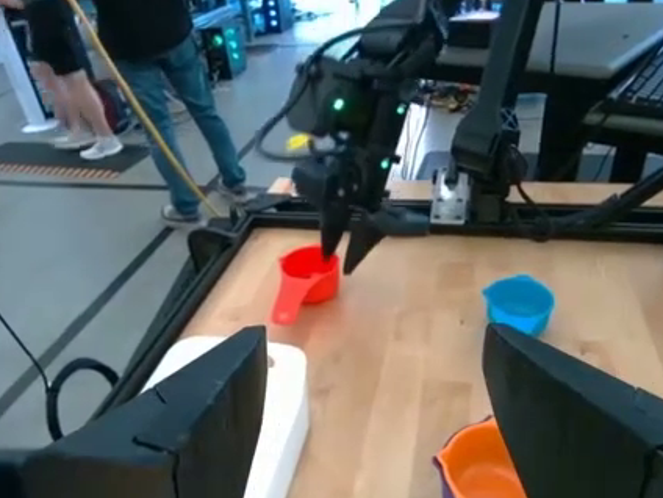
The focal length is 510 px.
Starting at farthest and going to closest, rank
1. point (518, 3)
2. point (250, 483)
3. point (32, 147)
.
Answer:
point (32, 147), point (518, 3), point (250, 483)

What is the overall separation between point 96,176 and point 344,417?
3.197 metres

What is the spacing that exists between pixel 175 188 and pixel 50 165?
1.578 metres

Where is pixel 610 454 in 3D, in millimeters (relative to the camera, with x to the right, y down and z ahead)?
(37, 27, 66)

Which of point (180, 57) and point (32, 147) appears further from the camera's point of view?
point (32, 147)

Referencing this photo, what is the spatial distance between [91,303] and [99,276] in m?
0.199

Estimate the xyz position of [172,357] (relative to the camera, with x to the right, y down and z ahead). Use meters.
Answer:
(-0.149, 0.102, 0.472)

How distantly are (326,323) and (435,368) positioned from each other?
0.143 metres

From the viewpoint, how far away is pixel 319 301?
2.082 ft

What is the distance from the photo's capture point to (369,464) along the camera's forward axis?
43.8 centimetres

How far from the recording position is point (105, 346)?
1.852 m

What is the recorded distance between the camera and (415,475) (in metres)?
0.423

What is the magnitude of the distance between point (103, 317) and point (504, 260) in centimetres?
177.5

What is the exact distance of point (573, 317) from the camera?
0.567 meters

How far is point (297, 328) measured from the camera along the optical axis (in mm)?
600

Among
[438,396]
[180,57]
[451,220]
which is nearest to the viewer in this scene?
[438,396]

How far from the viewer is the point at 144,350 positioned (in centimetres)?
56.1

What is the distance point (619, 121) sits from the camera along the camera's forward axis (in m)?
0.859

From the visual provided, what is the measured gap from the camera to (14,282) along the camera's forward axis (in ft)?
7.518

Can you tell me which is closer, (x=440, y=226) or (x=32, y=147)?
(x=440, y=226)

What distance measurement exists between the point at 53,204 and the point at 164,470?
3.322m

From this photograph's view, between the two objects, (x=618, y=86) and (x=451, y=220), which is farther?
(x=618, y=86)

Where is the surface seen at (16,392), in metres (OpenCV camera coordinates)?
(-1.084, 0.493, 1.715)
